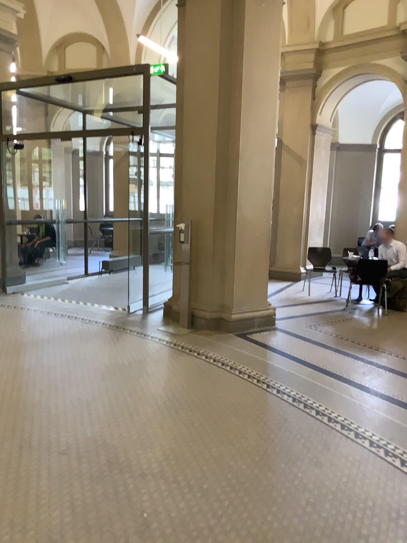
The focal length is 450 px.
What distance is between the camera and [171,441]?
291 centimetres

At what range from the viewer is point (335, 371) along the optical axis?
169 inches

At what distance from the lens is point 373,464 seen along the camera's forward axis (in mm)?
2717

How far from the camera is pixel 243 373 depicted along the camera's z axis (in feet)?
13.6

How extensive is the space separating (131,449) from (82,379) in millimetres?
1237

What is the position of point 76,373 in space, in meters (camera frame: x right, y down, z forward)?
(-1.14, 0.92, 4.00)

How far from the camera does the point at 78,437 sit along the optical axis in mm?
2932

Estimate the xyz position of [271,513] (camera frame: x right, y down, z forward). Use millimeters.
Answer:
(336, 1220, 2260)

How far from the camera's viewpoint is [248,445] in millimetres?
2887

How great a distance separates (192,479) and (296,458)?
67 cm

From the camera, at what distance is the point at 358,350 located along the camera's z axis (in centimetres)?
490

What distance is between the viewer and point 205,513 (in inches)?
88.5

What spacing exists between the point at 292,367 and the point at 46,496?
2644 mm

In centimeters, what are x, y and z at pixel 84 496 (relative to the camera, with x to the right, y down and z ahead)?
(-62, 118, 236)

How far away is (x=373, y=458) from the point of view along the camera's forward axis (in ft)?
9.14
